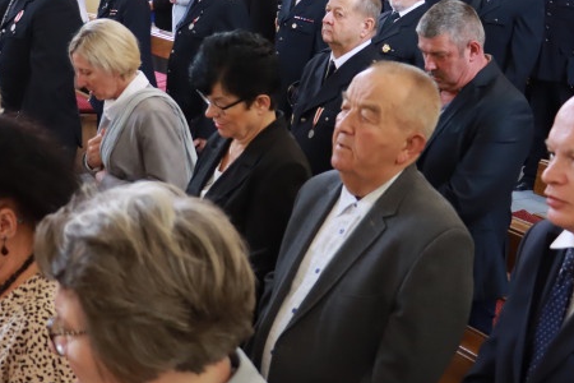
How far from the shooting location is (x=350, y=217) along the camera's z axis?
2.35 meters

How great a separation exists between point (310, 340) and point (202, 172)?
1029mm

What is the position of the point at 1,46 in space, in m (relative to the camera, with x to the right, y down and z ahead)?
(-1.46, -0.74, 5.29)

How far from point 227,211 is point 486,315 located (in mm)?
1367

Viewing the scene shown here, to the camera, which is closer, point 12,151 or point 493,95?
point 12,151

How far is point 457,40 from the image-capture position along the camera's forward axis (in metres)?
3.67

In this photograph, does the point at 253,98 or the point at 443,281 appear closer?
the point at 443,281

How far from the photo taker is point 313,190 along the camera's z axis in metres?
2.52

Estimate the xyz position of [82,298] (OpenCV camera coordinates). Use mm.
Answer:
(-261, 136, 1327)

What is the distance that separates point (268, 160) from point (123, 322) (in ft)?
5.31

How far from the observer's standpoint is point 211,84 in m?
2.94

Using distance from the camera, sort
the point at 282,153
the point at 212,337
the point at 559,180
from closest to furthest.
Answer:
the point at 212,337 < the point at 559,180 < the point at 282,153

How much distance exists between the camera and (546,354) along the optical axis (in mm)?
1886

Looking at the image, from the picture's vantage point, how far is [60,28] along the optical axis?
5131mm

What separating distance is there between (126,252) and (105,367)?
15 centimetres

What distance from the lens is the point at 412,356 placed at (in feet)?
6.89

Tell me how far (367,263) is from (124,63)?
5.60 feet

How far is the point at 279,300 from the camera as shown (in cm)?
239

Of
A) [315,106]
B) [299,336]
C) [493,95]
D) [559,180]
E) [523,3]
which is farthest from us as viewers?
[523,3]

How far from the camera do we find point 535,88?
809 centimetres

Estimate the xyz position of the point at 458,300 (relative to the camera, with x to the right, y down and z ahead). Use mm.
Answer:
(347, 221, 2144)

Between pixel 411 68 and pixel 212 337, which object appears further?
pixel 411 68

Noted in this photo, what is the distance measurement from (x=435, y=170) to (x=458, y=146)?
0.41 ft
